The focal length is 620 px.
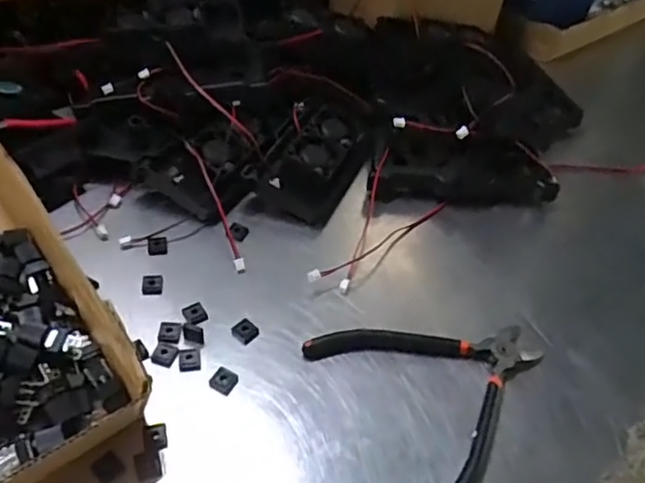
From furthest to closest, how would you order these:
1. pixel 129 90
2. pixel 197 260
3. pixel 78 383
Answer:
pixel 129 90
pixel 197 260
pixel 78 383

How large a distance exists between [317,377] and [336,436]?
39 millimetres

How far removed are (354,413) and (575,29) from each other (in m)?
0.59

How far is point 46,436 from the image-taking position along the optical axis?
31.3 centimetres

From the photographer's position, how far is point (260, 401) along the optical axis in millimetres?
368

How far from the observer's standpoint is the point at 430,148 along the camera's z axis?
51.4cm

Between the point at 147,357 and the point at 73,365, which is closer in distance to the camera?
the point at 73,365

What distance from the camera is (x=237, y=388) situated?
373 mm

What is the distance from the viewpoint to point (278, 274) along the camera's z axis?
0.44 m

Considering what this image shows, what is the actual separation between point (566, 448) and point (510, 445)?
32 mm

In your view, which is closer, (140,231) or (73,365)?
(73,365)

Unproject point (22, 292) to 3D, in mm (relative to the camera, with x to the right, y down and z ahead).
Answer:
(-175, 30, 360)

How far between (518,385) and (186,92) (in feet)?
1.08

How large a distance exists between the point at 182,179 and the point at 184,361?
16.0 centimetres

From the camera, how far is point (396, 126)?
0.50 m

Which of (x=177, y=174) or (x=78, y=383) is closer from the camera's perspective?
(x=78, y=383)

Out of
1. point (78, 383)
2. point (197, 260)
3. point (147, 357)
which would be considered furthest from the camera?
point (197, 260)

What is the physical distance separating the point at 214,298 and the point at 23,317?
0.12 meters

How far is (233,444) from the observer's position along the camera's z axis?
0.35 meters

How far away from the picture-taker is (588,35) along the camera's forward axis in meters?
0.74

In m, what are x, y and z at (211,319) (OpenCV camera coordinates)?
(-0.072, 0.051, 0.401)

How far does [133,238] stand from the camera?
0.45 meters

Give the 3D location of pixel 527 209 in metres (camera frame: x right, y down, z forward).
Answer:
(0.172, -0.027, 0.518)
